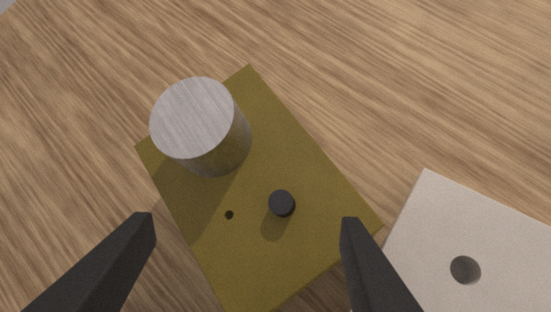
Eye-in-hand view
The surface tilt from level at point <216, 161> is 90 degrees.
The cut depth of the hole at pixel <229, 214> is 0.5 cm.
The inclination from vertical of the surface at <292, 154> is 90 degrees.
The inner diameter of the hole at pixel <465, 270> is 1.3 cm.
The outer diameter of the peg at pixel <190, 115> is 3.7 cm.
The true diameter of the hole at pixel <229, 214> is 0.4 cm.
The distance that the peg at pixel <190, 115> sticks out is 2.9 cm.
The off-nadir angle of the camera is 22 degrees.
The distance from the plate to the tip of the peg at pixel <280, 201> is 0.8 cm.
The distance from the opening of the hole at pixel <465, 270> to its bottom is 1.7 cm.
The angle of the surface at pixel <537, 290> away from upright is 90 degrees.
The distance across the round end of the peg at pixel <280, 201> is 1.1 cm.
